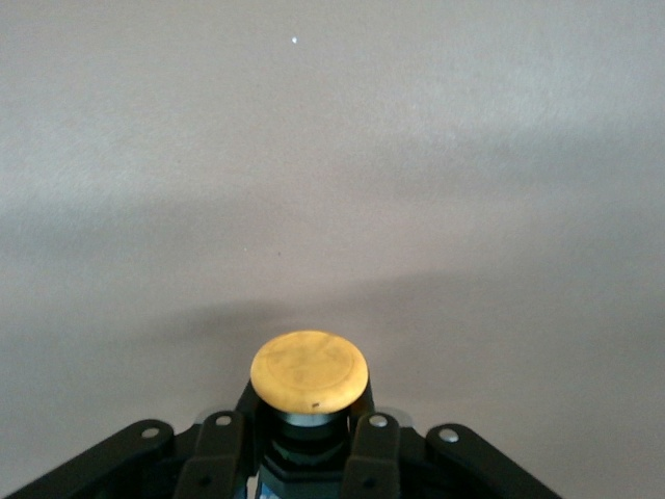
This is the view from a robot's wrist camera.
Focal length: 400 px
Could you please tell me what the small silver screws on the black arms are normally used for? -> Fastening parts together
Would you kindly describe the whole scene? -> A smooth, mostly bare grey surface with soft shadows and a slight sheen fills most of the view. At the bottom, a round yellow pad sits on a dark mount between black mechanical arms fitted with silver screws.
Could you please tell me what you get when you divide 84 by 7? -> Dividing 84 by 7 gives 12.
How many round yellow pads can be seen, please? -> Just one
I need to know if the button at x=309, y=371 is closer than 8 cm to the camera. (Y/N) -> N
